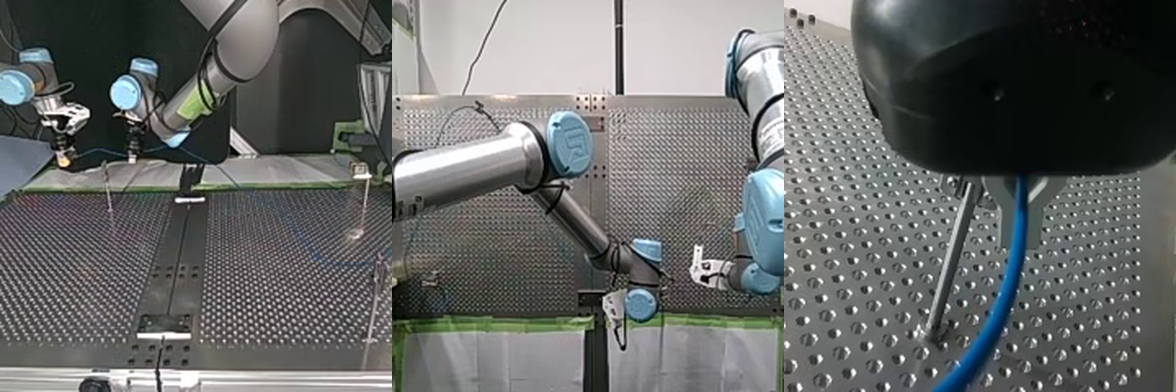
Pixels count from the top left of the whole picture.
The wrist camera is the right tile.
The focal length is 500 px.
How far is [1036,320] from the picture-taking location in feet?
1.102

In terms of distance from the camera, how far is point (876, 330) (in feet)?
0.964

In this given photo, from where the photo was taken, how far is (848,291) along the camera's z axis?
31.6 centimetres

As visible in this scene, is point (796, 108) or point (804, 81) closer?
point (796, 108)

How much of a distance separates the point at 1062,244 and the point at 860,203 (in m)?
0.169

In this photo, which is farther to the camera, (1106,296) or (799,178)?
(799,178)

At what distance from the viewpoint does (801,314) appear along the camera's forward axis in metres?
0.290

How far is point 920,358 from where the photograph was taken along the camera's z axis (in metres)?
0.289

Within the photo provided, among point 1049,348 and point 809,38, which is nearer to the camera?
point 1049,348

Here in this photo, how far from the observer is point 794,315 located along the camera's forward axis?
28.9 centimetres

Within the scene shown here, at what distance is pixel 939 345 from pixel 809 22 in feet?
1.873

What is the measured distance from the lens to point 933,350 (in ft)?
0.959

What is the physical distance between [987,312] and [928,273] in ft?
0.163

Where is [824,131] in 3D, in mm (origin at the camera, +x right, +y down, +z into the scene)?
(-146, -60, 470)

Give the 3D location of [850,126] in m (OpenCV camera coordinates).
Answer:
(-0.128, -0.068, 0.493)

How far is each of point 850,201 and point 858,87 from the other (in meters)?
0.221

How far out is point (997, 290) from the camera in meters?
0.349
